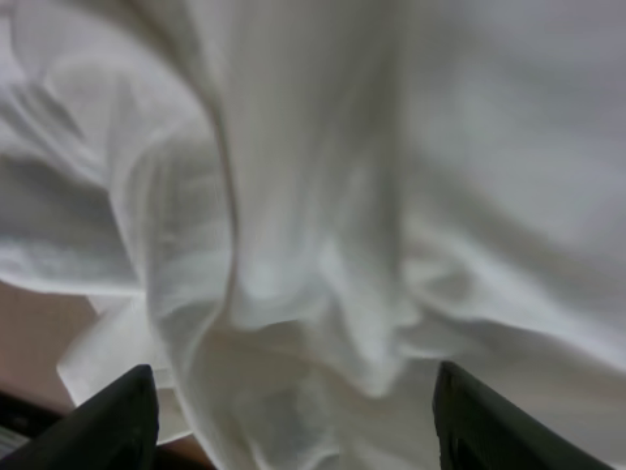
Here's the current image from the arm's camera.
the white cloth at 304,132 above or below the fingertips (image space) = above
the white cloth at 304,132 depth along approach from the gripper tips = 32 millimetres
